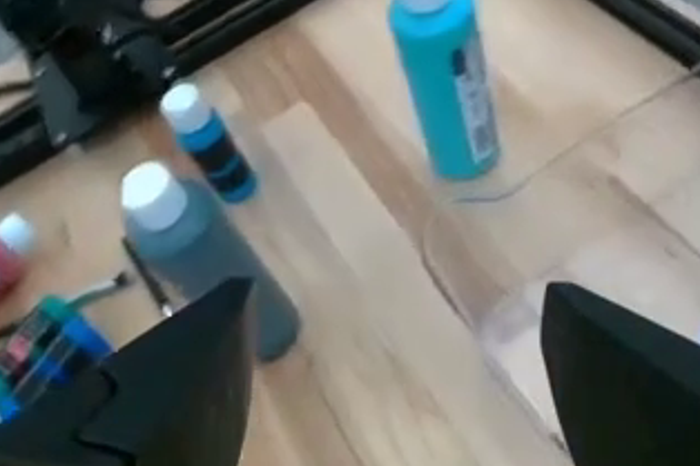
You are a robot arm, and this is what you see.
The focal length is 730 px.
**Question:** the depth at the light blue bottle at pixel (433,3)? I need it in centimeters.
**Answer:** 39.5 cm

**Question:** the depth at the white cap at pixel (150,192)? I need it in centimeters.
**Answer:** 35.1 cm

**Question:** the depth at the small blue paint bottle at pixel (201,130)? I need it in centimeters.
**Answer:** 49.3 cm

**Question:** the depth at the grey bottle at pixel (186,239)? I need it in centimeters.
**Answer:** 36.0 cm

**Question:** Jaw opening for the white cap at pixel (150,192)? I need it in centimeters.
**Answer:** 3.4 cm

